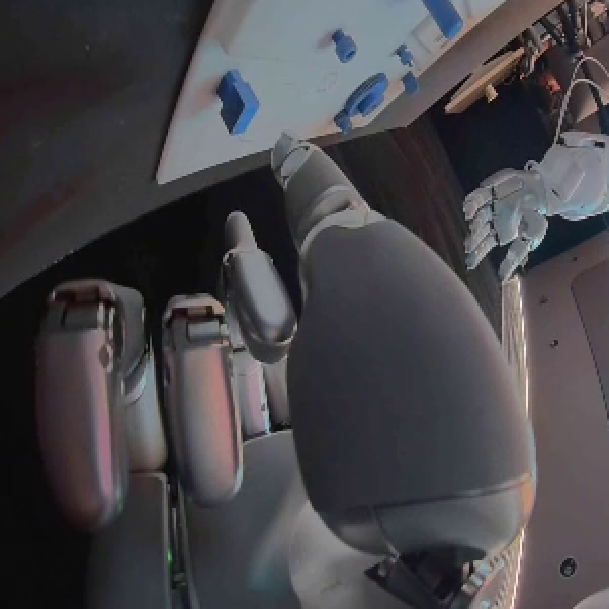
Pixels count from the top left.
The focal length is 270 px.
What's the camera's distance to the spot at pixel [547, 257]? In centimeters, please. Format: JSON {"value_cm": 229.1}
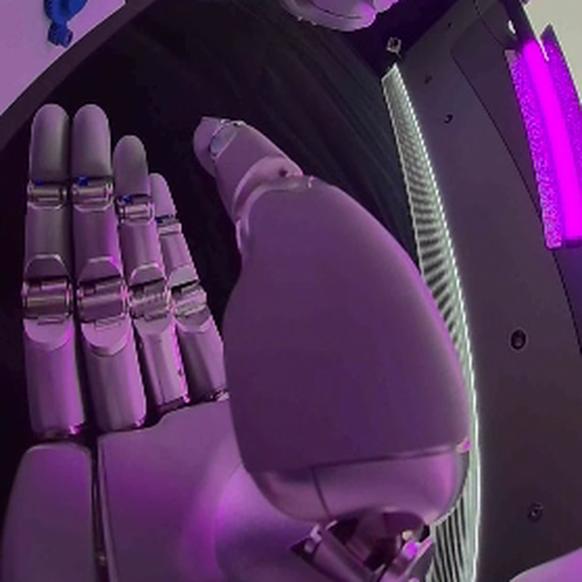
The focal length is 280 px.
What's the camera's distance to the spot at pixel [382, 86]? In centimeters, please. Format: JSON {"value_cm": 255.9}
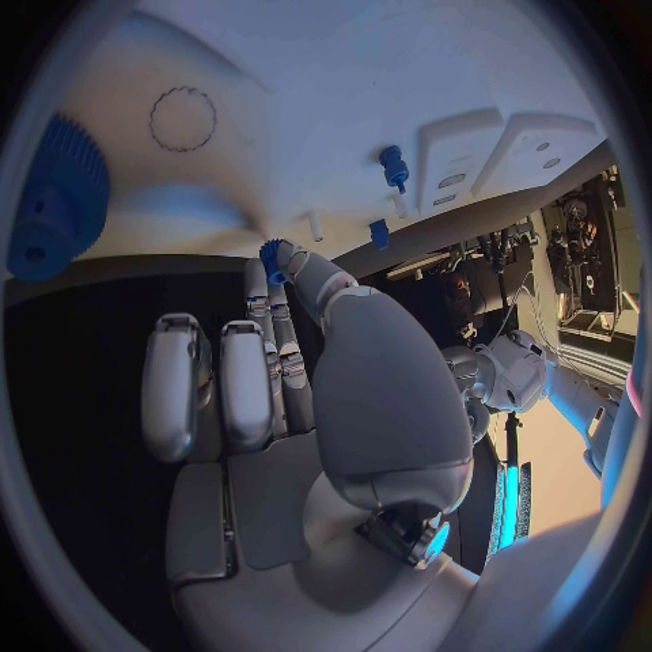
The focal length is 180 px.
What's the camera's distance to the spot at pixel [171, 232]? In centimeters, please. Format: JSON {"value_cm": 8.8}
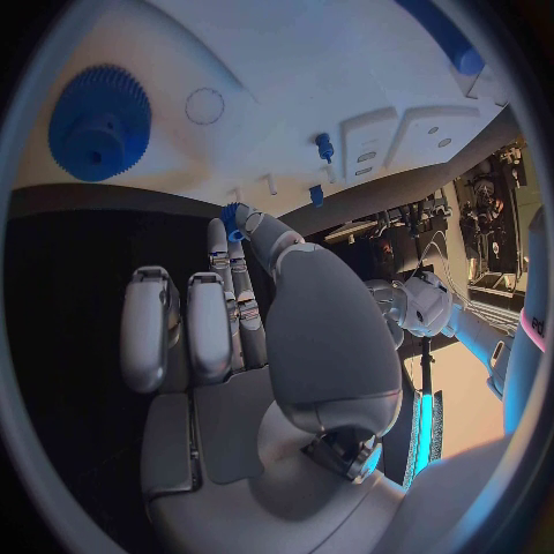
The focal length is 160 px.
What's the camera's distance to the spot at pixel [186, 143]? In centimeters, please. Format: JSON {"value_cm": 8.9}
